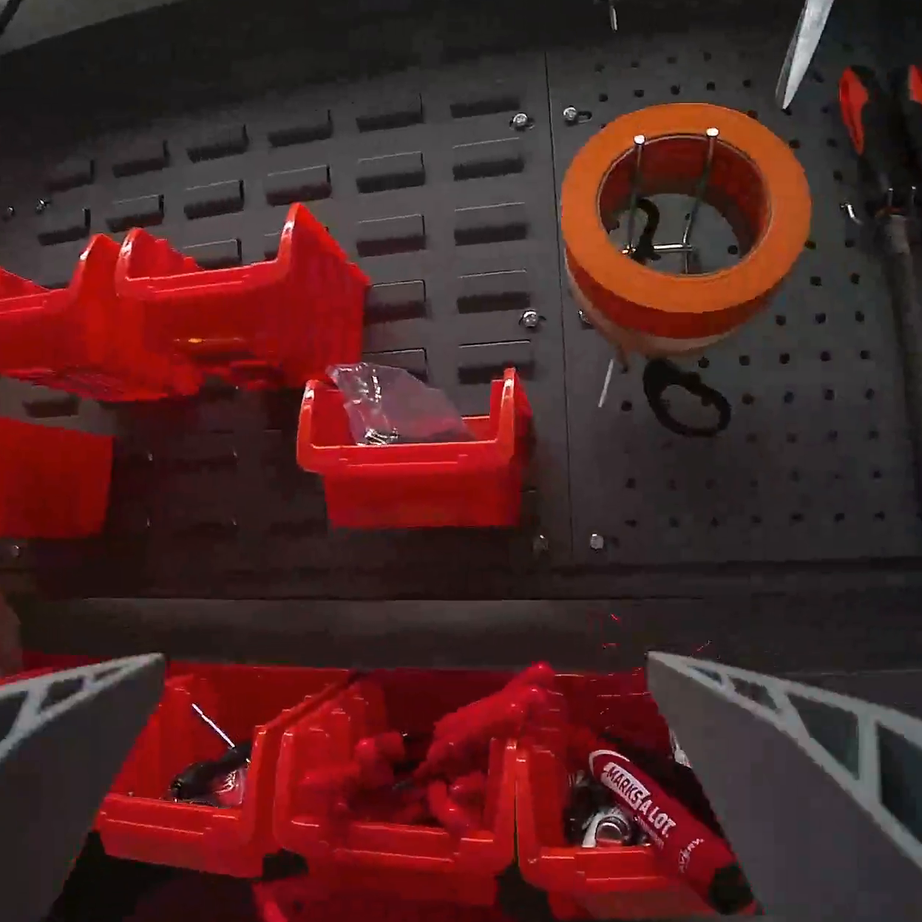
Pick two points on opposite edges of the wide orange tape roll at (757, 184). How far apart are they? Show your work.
True span ≈ 11.5 cm
Edges: (564, 242), (810, 207)
Apparent span = sqrt((810 - 564)^2 + (242 - 207)^2) = 248 px
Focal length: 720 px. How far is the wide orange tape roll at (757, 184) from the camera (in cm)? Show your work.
Distance = focal length * true span / apparent span = 720 * 11.5 / 248 = 33.4 cm
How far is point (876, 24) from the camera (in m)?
0.45
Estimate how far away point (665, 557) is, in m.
0.45
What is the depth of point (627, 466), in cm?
46.3
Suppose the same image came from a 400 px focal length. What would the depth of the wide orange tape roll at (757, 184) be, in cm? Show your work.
Distance = focal length * true span / apparent span = 400 * 11.5 / 248 = 18.5 cm
